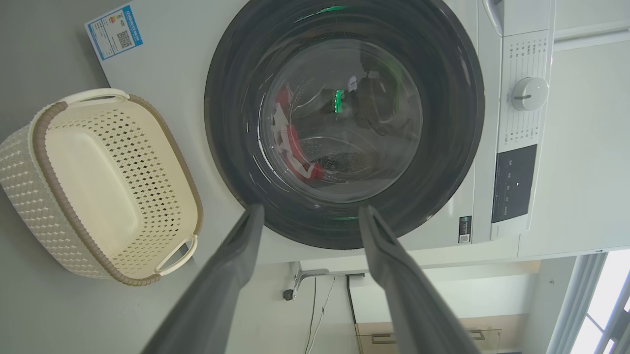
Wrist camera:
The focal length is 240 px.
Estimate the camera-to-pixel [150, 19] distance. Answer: 14.9 inches or so.
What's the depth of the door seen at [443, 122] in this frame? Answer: Its depth is about 14.7 inches.
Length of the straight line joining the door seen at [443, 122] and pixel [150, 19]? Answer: Around 19.8 inches.
